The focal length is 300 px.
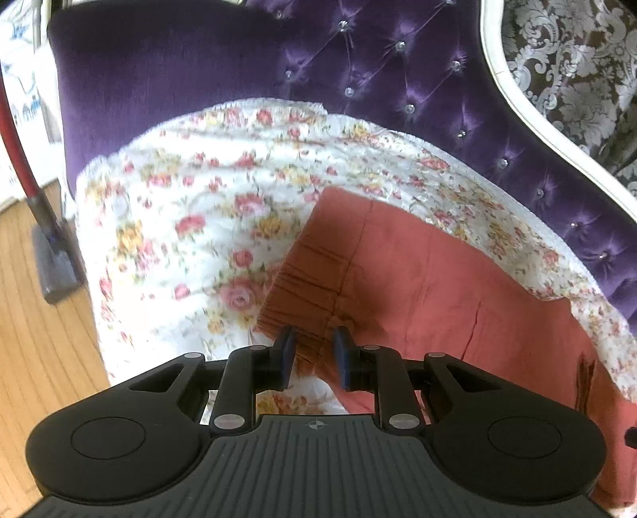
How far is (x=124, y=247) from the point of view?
21.2cm

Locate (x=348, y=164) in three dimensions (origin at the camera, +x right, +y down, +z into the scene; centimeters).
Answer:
(4.1, -12.5, 35.0)

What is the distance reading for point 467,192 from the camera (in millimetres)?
411

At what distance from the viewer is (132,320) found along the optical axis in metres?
0.188

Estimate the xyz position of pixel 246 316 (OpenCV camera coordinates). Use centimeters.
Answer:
(-5.0, 3.6, 20.6)

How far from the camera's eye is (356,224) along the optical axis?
0.236 metres

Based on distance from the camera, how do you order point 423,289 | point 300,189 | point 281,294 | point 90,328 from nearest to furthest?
point 281,294
point 423,289
point 300,189
point 90,328

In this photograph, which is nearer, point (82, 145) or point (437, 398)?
point (437, 398)

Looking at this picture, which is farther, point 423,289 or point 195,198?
point 195,198

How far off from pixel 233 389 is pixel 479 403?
65 mm

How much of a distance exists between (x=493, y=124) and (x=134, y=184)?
22.12 inches

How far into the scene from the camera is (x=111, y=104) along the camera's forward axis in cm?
23.7

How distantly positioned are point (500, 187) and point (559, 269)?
0.193m

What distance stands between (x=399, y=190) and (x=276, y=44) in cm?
31.0

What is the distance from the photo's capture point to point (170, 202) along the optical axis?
0.787ft

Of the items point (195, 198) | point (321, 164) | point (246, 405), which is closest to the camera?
point (246, 405)

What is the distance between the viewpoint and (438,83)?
41.6 centimetres

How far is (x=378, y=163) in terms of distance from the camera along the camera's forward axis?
1.242ft

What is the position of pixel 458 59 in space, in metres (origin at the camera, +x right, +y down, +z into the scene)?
(0.253, -0.366, 0.384)

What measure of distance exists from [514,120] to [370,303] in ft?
1.599

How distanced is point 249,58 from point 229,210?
28.1cm

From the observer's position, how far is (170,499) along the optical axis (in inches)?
1.37

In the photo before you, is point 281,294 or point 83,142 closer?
point 281,294
